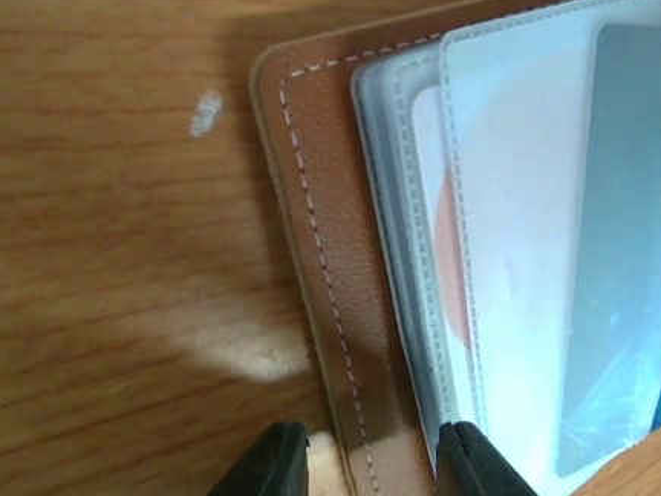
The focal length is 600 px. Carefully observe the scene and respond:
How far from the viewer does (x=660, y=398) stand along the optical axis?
0.422 ft

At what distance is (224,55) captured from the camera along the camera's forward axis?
0.257ft

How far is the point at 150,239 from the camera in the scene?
79 mm

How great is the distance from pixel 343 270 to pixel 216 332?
0.021 metres

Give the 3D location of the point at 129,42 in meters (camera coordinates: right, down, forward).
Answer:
(-0.024, -0.025, 0.073)

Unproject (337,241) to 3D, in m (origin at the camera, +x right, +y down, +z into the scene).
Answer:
(0.001, -0.001, 0.089)

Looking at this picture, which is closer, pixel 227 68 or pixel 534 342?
pixel 227 68

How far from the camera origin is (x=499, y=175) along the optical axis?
90 millimetres

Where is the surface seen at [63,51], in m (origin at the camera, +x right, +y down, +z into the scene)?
(-0.031, -0.023, 0.070)

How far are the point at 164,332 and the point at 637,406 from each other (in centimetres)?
10.0

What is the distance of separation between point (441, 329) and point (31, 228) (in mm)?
59

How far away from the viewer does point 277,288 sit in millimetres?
90

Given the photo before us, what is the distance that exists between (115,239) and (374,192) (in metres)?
0.036

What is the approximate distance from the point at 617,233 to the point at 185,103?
0.079 m

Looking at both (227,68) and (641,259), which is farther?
(641,259)

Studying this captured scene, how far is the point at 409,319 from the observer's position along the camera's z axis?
9.4 cm

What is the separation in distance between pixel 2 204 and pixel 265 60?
36 mm

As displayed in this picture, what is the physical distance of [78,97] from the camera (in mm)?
72

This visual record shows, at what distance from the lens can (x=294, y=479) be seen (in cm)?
8.5

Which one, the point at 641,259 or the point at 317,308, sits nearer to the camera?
the point at 317,308

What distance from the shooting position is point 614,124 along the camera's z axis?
9.9 centimetres
